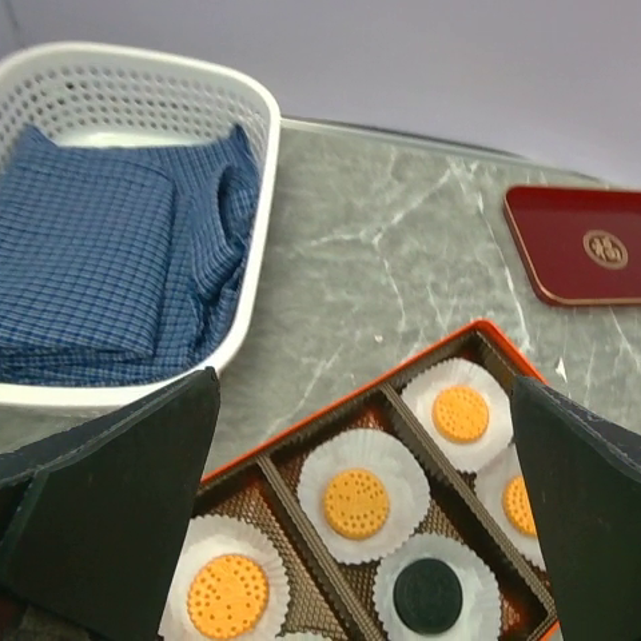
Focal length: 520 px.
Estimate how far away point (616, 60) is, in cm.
56.6
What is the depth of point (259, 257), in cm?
38.4
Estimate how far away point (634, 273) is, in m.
0.586
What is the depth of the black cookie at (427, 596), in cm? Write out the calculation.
Actual span ≈ 4.6 cm
Edge pixels: (395, 601), (461, 592)
Span in the image = √((461 - 395)² + (601 - 592)²) = 67 px
Depth = focal length × actual span / span in the image = 520 × 4.6 / 67 = 35.7 cm
